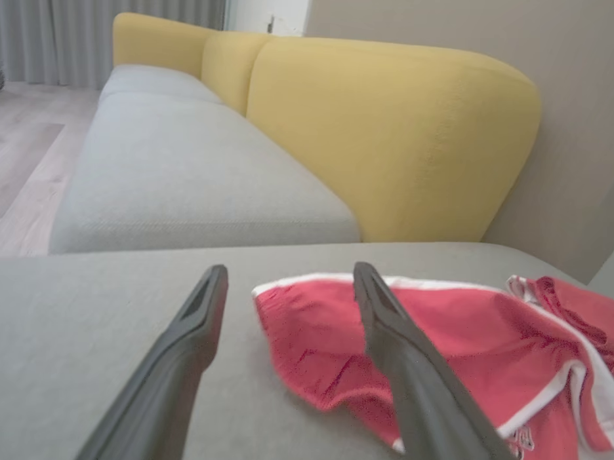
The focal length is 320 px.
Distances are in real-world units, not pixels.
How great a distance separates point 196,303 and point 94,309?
0.767 feet

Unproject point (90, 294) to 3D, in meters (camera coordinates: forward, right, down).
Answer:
(0.275, -0.196, 0.059)

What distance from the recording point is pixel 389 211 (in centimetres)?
70.0

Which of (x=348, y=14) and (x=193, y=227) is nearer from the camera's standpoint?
(x=193, y=227)

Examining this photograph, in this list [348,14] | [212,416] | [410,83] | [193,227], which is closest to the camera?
[212,416]

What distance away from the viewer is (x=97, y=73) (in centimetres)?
287.5

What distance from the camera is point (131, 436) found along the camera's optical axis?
51 millimetres

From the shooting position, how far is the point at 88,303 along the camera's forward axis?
0.265 metres

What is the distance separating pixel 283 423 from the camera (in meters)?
0.209

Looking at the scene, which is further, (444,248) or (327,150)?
(327,150)

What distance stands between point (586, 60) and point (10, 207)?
1.599 metres

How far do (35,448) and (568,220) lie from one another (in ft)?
2.909

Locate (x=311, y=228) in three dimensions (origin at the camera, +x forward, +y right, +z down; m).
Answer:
(0.626, 0.009, -0.003)

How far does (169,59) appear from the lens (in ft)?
7.697

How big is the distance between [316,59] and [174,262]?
84.7 cm

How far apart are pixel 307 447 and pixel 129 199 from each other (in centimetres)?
46.2

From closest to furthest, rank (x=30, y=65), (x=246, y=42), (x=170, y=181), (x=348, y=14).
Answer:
(x=170, y=181)
(x=348, y=14)
(x=246, y=42)
(x=30, y=65)

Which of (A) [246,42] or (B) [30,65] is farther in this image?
(B) [30,65]

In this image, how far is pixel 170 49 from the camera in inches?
91.32

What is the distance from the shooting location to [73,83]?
2.822 meters

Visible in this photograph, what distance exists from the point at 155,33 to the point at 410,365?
2839 millimetres

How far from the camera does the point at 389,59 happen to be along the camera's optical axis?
73.9cm

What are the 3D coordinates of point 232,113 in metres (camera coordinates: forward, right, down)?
(1.341, -0.311, -0.487)
